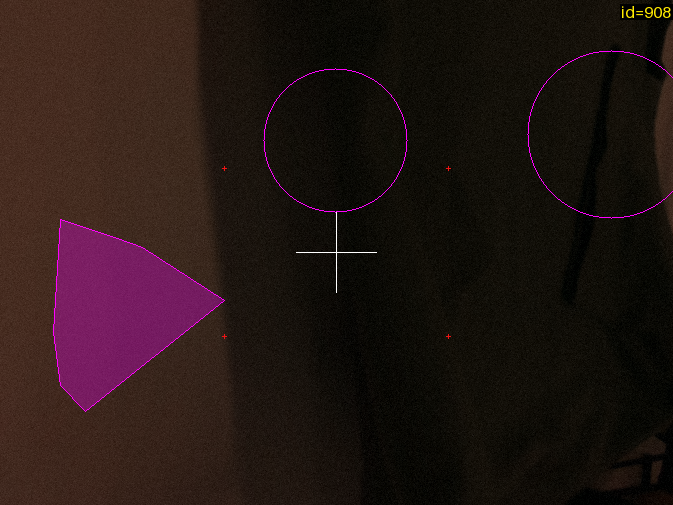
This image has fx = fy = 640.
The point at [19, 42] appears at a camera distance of 0.16 m.
